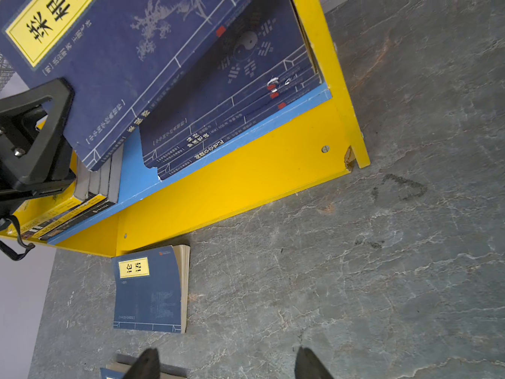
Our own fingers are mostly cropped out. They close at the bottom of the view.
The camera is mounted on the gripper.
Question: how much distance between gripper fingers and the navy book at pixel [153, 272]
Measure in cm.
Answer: 37.7

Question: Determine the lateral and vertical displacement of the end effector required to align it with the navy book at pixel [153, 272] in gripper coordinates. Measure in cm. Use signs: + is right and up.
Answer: -12.9, -19.0

